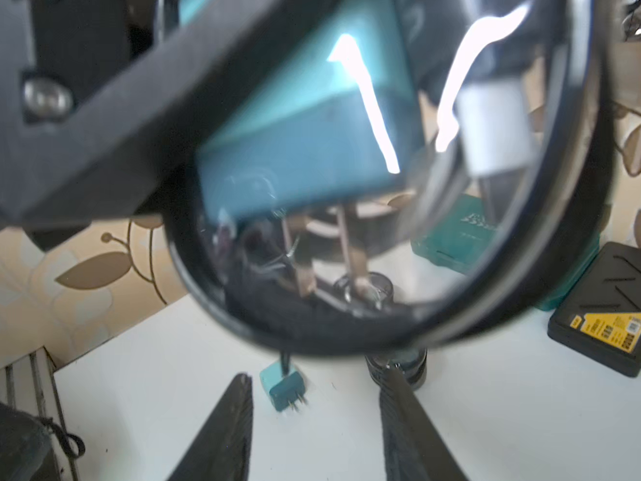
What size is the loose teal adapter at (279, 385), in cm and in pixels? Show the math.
Actual size ≈ 4.5 cm
Edges: (266, 393), (300, 375)
Size in the image = √((300 - 266)² + (393 - 375)²) = 38 px
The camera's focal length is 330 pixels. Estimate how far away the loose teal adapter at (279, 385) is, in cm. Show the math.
Depth = focal length × actual size / size in the image = 330 × 4.5 / 38 = 39.1 cm
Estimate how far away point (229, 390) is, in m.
0.084
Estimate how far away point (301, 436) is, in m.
0.362
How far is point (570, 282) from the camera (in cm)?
47.2
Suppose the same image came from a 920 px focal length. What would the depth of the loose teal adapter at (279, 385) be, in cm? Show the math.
Depth = focal length × actual size / size in the image = 920 × 4.5 / 38 = 108.9 cm
